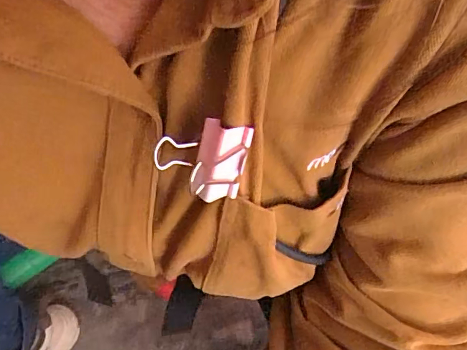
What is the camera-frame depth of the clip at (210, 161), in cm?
17.7
